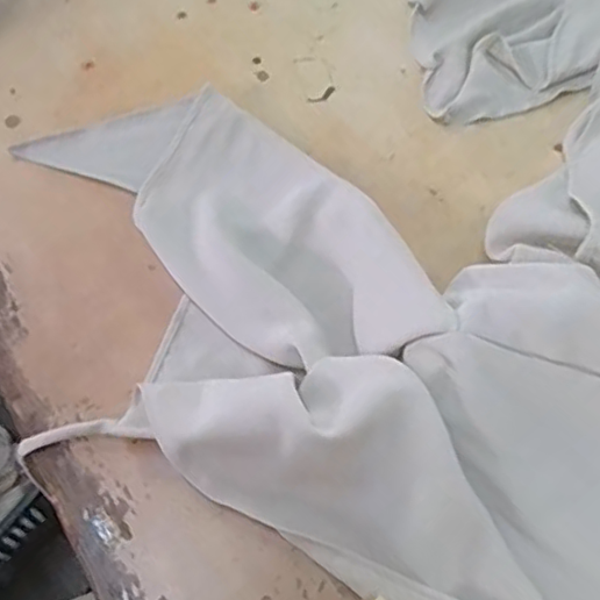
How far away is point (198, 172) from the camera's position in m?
0.471

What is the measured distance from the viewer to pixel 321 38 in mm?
547

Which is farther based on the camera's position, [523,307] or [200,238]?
[200,238]

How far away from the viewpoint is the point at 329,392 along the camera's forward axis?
0.363 meters

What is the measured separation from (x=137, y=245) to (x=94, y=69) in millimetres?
164

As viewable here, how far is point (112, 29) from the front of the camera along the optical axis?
1.758 feet

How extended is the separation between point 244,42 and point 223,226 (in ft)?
0.571

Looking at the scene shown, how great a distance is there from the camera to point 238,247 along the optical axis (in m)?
0.444

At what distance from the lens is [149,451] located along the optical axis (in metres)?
0.378

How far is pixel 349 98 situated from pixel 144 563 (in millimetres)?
356

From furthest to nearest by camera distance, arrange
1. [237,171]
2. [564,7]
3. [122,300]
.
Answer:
[564,7], [237,171], [122,300]

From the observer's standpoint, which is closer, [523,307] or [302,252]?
[523,307]

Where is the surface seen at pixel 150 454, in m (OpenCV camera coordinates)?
(-0.086, 0.089, 0.378)

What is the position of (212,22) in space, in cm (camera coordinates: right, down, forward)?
(-7.2, -21.7, 55.1)

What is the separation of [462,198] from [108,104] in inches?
10.26

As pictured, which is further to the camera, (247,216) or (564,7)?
(564,7)

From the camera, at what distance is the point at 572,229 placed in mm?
418

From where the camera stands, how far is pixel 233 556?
0.352m

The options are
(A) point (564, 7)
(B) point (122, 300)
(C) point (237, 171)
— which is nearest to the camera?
(B) point (122, 300)

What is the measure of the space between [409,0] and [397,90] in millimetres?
91

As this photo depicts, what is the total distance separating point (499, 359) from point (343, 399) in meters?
0.079

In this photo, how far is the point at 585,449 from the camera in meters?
0.359

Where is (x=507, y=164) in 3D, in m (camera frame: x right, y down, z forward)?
(0.139, -0.091, 0.499)
